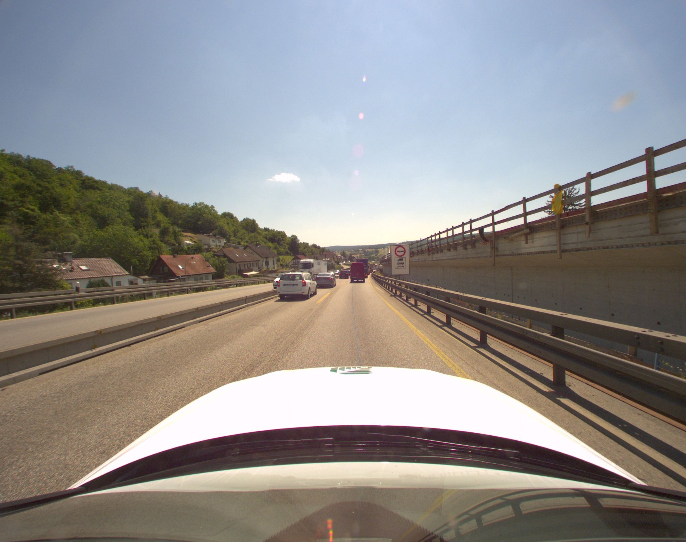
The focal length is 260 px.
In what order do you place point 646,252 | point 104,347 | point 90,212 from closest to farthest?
point 104,347 < point 646,252 < point 90,212

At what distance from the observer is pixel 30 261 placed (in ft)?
89.2

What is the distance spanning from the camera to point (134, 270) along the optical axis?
5413 centimetres

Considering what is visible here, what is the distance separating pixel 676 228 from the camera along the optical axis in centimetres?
576

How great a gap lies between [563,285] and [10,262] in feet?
155

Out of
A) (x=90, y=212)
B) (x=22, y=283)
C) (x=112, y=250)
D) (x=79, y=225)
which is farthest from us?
(x=90, y=212)

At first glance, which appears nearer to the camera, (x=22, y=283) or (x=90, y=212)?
(x=22, y=283)

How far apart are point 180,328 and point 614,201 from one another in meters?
12.4

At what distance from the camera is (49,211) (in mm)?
64018

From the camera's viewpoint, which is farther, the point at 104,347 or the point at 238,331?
the point at 238,331

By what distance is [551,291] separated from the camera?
10792 millimetres

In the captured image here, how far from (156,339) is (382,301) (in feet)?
30.8

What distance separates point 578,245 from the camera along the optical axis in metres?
8.26

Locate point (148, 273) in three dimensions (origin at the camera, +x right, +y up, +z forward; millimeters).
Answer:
(-43042, -777, 55343)

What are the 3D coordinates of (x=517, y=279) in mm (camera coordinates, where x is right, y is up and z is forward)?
(8550, -509, 12922)

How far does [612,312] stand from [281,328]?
34.3 feet

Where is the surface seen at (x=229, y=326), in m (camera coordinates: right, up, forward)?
(-3.45, -1.65, 7.48)

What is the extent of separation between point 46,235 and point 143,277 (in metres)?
19.0

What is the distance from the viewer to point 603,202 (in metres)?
7.23

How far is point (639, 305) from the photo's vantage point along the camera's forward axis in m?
7.52

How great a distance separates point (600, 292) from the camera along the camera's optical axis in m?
8.65

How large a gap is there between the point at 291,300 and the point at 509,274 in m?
11.8

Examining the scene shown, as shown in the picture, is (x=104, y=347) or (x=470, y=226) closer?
(x=104, y=347)
